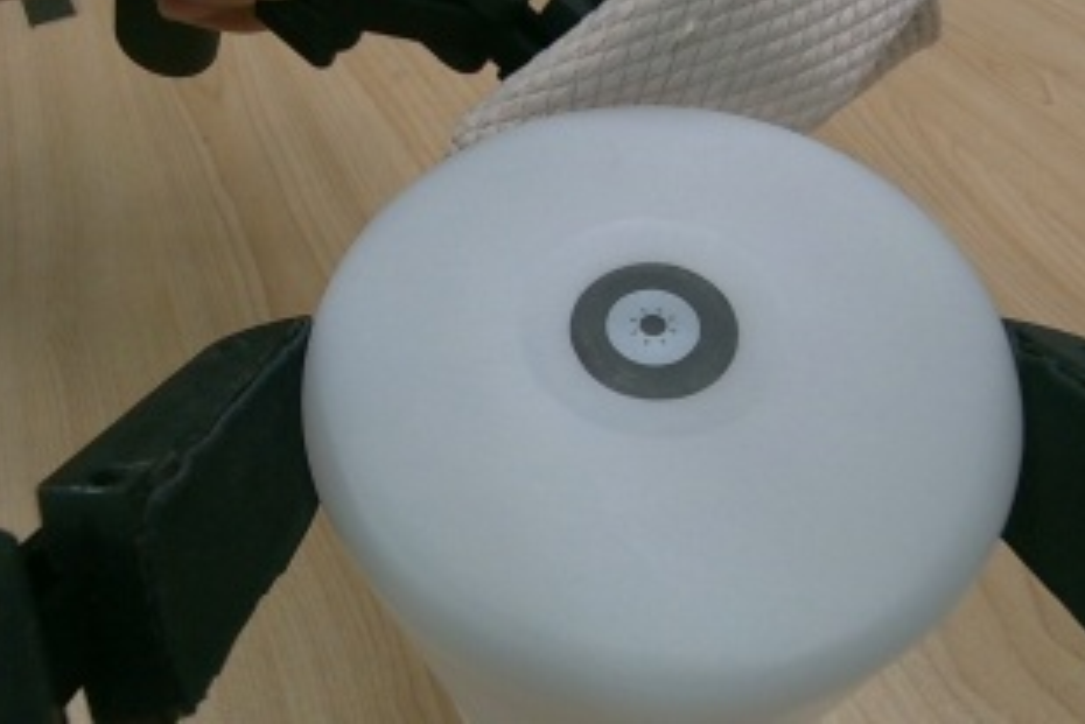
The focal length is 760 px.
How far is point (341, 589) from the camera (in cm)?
18.9
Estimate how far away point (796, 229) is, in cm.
8.2
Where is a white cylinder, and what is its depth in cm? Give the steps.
Pixel: (659, 386)
Opposite edges: (306, 416), (1020, 416)
Span in pixels = 1020 − 306 = 714 px
Real span ≈ 6.8 cm
Distance = focal length × real span ÷ span in pixels = 760 × 6.8 ÷ 714 = 7.2 cm
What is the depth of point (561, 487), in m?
0.065
